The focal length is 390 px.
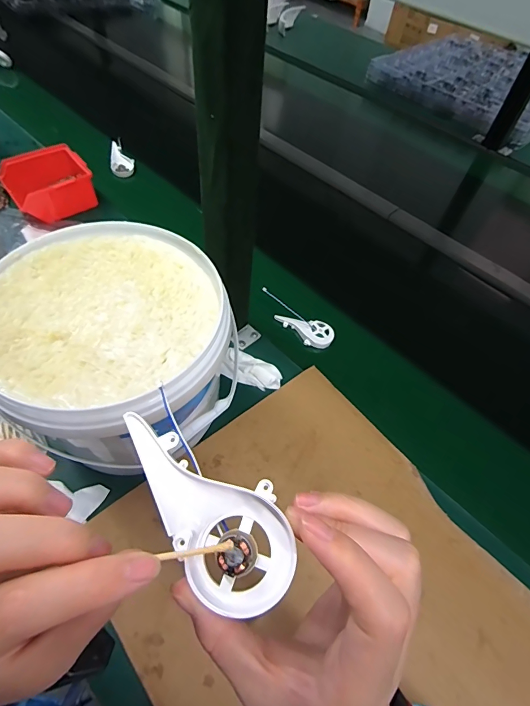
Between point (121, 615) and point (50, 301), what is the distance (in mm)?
310

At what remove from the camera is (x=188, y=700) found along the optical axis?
0.340 m

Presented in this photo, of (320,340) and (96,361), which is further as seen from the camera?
(320,340)

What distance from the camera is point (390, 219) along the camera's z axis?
0.802 m

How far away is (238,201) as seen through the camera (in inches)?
16.09

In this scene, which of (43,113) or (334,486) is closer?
(334,486)

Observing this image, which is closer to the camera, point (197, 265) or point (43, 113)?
point (197, 265)

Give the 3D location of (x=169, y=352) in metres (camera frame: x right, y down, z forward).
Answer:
(-0.087, -0.001, 0.353)

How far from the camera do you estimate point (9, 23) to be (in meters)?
1.234

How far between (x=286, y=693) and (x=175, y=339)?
27.4 cm

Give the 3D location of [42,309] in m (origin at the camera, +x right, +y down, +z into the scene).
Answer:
(-0.217, -0.042, 0.375)

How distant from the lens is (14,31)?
4.102ft

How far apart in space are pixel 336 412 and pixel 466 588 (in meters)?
0.230

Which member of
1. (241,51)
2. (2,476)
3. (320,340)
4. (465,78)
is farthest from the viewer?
(465,78)

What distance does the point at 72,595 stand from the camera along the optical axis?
0.413ft

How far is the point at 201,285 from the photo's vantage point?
0.400 metres

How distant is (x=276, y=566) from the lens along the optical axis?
0.525 feet

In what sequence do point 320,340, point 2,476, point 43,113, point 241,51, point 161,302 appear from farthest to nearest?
point 43,113 > point 320,340 > point 161,302 > point 241,51 > point 2,476

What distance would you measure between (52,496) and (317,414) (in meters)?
0.383

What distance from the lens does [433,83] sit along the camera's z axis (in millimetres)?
1116

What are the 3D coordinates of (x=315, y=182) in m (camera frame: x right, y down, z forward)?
(0.128, -0.436, 0.983)

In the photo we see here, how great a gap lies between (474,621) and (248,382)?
358 mm

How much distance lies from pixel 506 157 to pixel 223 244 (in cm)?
95.9
